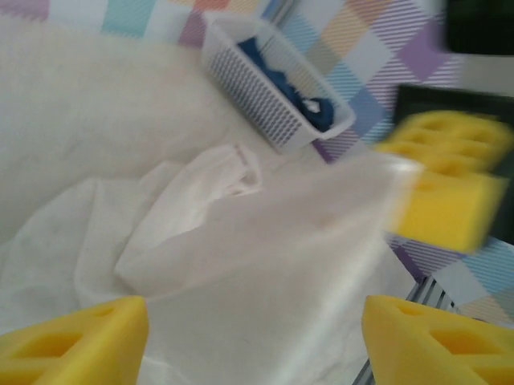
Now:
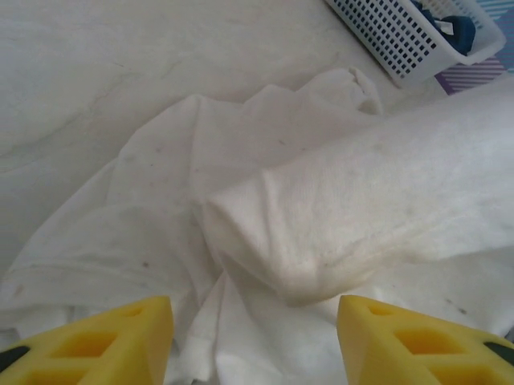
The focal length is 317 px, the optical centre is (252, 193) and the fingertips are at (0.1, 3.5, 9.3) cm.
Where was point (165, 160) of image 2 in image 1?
[60, 239]
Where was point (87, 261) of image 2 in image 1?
out of view
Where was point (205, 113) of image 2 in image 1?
[101, 195]
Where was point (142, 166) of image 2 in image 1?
[38, 246]
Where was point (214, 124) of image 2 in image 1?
[109, 205]
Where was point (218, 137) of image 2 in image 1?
[112, 216]
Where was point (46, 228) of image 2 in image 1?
out of view
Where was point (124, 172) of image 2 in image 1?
[20, 254]
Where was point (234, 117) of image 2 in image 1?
[128, 195]
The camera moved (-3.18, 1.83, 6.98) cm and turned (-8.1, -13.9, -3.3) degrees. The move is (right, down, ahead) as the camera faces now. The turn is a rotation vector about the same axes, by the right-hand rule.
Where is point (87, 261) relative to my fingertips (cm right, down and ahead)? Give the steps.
In image 1: out of view, so can't triangulate
Depth by eye ≈ 20.1 cm
Right of the camera = (x - centre x) · depth / focal length = (87 - 252) · 20.1 / 317 = -10.5 cm
Down from the camera = (y - centre y) · depth / focal length = (261 - 193) · 20.1 / 317 = 4.3 cm
Offset = (right, down, depth) - fingertips = (-10.5, 4.3, 20.1) - (0.1, 3.5, 9.3) = (-10.6, 0.8, 10.8) cm
Would the fingertips close on that exact spot? no
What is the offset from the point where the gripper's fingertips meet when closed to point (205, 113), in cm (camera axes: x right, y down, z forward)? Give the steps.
In image 1: (101, 195)
Lens distortion: small
With the camera's turn undone = (101, 195) rotated by (8.1, 13.9, 3.3) degrees = (187, 145)
Parallax in y = 145 - 113 = 32 px
Pixels from centre = 145 - 193 = -48 px
Depth = (focal length · move down - pixels from centre · move ahead) / parallax = (317 · 1.83 - (-48) · 6.98) / 32 = (580.11 - (-335.04)) / 32 = 915.15 / 32 = 28.6 cm
Right of the camera = (x - centre x) · depth / focal length = (205 - 252) · 28.6 / 317 = -4.2 cm
Down from the camera = (y - centre y) · depth / focal length = (113 - 193) · 28.6 / 317 = -7.2 cm
Offset = (right, down, depth) - fingertips = (-4.2, -7.2, 28.6) - (0.1, 3.5, 9.3) = (-4.3, -10.7, 19.3) cm
Would the fingertips close on that exact spot? no
